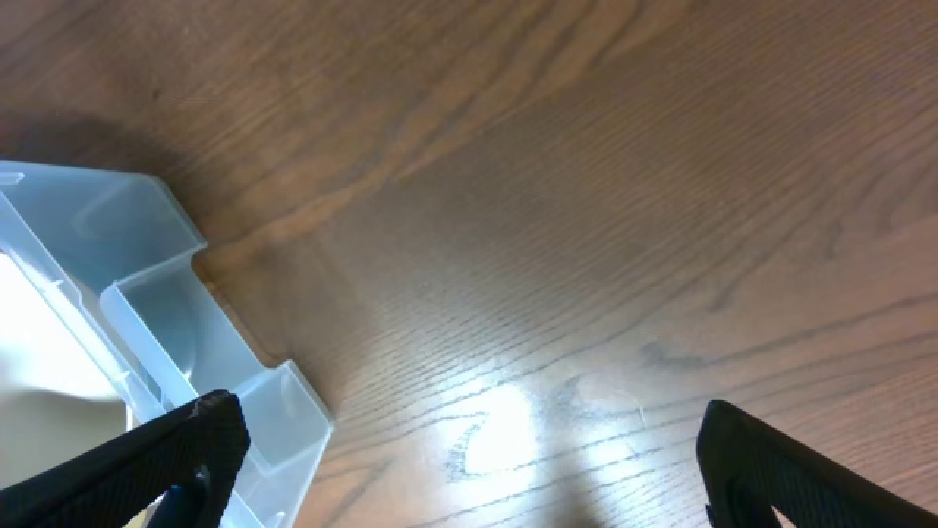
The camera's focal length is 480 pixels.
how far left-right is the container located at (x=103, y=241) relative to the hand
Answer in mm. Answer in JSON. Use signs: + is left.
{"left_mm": 213}
